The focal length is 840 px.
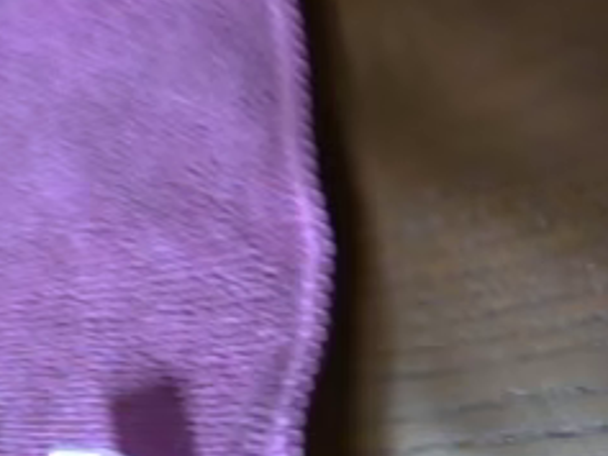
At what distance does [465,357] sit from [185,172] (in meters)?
0.061

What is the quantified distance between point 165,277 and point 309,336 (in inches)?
1.48

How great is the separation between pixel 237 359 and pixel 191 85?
2.05 inches

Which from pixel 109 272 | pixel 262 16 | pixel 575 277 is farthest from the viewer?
pixel 109 272

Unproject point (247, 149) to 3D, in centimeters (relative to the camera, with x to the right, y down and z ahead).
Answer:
(-1.1, -1.4, 15.2)

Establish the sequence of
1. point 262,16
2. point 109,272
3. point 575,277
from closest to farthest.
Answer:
point 575,277
point 262,16
point 109,272

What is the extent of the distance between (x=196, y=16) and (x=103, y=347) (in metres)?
0.068

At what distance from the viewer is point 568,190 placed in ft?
0.419

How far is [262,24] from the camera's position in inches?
5.89

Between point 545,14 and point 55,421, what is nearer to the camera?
point 545,14

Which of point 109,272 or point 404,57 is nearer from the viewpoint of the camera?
point 404,57

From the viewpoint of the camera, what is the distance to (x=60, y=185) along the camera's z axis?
0.178 m

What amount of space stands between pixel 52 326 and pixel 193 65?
2.59 inches

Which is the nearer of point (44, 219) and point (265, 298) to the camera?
point (265, 298)

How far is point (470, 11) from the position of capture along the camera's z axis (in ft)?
0.439

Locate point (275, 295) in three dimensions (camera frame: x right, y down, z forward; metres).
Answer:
(-0.005, 0.012, 0.149)

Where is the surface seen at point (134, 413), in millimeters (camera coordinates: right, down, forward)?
(-34, 38, 164)

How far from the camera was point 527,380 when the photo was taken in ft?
0.430

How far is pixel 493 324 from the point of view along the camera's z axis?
13.3 cm

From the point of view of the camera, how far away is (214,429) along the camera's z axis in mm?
153

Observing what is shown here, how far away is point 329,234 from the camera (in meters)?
0.146

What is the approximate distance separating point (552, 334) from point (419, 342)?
20 millimetres

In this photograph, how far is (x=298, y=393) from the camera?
0.442 ft
